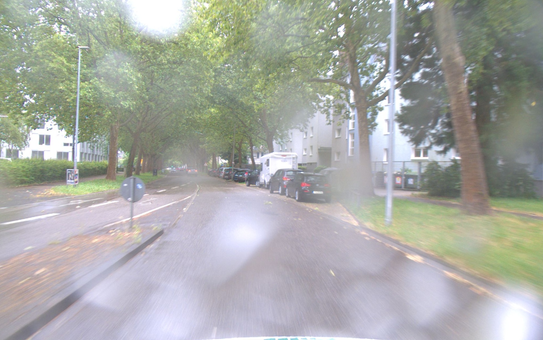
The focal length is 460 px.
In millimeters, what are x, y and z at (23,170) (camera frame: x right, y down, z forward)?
(-16805, 0, 31267)

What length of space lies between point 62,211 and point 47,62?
20.0 m

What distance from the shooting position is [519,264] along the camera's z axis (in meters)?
6.42

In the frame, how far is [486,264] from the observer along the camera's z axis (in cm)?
655

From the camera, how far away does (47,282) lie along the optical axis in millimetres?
5424

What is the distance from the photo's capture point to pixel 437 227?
11.1m

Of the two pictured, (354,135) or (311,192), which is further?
(354,135)

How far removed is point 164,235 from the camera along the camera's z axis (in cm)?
1061

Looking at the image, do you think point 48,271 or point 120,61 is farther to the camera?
point 120,61

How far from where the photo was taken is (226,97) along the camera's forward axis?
5115 cm

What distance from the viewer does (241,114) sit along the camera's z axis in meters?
52.9

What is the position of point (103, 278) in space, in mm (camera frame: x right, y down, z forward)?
(-2267, 1394, 6199)

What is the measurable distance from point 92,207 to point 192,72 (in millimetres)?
23877

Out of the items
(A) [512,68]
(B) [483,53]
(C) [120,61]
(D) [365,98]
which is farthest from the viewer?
(C) [120,61]

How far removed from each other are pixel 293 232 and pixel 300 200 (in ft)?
39.1

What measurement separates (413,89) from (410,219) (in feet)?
47.2

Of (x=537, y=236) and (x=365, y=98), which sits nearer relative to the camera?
(x=537, y=236)

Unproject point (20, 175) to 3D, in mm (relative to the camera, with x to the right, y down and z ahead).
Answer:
(-16745, 331, 30726)

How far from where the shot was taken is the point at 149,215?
1433cm

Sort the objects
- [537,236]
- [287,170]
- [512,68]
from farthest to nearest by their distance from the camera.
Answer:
[287,170], [512,68], [537,236]

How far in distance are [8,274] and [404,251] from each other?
6.59 m

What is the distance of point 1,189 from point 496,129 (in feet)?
85.8

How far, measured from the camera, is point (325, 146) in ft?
221
